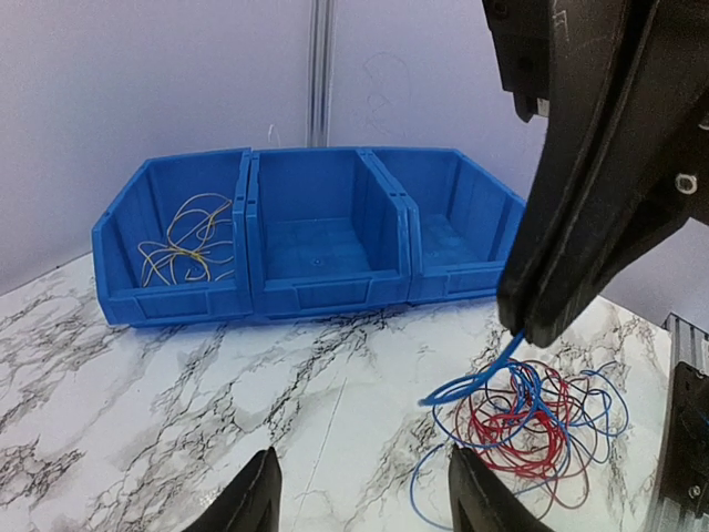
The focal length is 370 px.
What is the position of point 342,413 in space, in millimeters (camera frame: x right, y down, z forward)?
(-15, 115, 292)

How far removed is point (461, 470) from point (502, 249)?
39.4 centimetres

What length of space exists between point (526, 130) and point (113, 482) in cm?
62.8

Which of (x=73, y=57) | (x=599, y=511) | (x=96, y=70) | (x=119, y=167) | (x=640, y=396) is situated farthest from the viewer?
(x=119, y=167)

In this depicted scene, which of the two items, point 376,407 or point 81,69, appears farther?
point 81,69

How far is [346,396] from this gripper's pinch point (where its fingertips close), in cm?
22.1

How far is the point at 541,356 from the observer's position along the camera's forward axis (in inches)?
13.92

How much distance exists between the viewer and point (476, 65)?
486 millimetres

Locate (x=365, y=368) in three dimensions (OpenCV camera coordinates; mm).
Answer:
(3, 87, 334)

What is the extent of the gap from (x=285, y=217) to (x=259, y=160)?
96 millimetres

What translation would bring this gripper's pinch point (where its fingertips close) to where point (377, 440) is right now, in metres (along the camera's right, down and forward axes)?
(0.011, 0.078, 0.180)

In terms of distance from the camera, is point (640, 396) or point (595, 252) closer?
point (595, 252)

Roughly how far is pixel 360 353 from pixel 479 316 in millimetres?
143

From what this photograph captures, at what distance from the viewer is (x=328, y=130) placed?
738mm

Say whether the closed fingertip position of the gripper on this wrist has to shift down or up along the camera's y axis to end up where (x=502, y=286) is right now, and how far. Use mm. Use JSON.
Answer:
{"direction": "up", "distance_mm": 51}

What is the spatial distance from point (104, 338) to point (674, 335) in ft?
2.32

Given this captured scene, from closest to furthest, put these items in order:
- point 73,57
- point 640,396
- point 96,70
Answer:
1. point 640,396
2. point 73,57
3. point 96,70

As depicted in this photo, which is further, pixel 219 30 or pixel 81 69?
pixel 219 30

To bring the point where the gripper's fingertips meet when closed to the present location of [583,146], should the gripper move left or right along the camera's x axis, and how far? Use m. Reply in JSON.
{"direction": "right", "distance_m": 0.038}

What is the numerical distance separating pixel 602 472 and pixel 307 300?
31.2 cm

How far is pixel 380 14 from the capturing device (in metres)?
0.54

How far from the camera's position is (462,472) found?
0.08 m

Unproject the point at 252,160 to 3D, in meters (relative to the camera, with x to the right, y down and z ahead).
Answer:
(-0.138, -0.142, 0.442)

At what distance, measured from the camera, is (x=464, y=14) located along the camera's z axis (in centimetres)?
45.7

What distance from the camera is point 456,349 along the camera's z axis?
0.36 m

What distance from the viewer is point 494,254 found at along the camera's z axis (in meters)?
0.45

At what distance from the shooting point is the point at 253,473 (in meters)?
0.08
